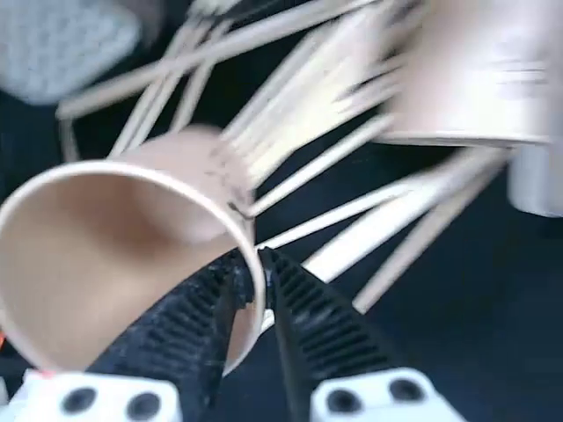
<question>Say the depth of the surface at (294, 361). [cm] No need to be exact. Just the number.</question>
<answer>9</answer>
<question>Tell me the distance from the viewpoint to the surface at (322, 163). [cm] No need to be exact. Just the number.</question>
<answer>23</answer>
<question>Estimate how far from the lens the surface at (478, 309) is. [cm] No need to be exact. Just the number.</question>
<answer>28</answer>
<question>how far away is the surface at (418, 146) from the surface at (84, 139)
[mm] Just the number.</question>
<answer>190</answer>
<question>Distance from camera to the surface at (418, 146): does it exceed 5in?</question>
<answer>Yes.</answer>
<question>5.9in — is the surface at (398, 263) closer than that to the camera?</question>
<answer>No.</answer>
